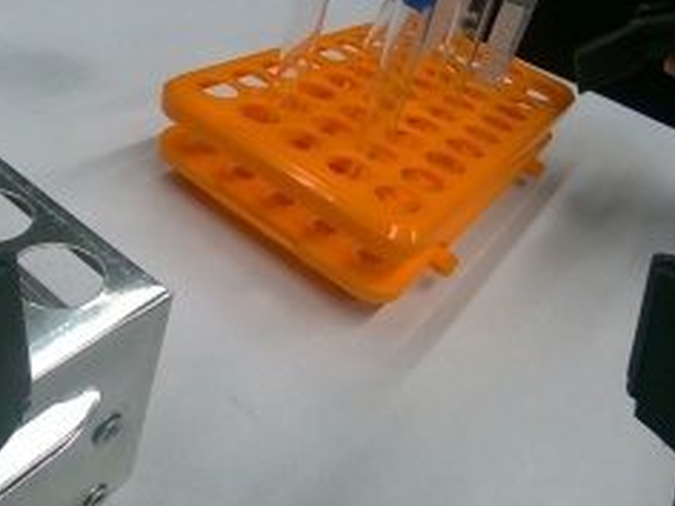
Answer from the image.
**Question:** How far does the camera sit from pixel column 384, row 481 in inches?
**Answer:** around 7.8 in

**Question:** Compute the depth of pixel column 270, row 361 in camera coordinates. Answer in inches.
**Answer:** around 8.6 in

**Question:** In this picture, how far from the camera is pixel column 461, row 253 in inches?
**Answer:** around 12.2 in

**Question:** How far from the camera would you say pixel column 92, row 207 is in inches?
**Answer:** around 9.8 in

